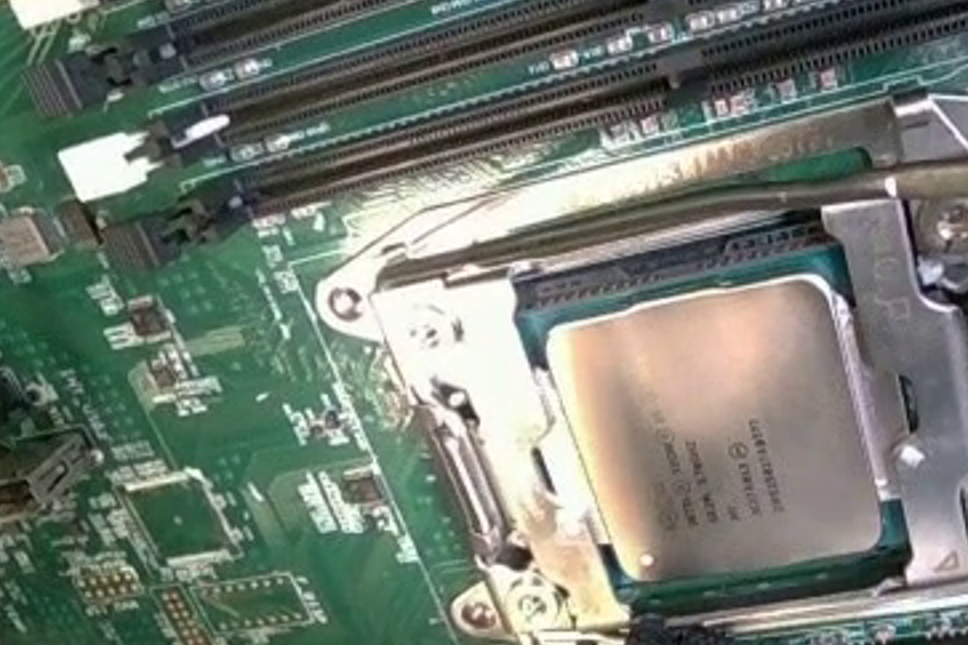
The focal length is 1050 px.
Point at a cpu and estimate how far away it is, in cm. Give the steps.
Location: (716, 446)
Endpoints: (586, 463), (860, 405)
Size in pixels = sqrt((860 - 586)**2 + (463 - 405)**2) = 280 px
Physical size ~ 3.8 cm
Distance = focal length * physical size / size in pixels = 1050 * 3.8 / 280 = 14.2 cm
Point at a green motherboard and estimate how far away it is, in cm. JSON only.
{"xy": [278, 513], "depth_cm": 16.9}
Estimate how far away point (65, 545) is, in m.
0.181
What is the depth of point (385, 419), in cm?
15.8
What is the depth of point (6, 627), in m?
0.194
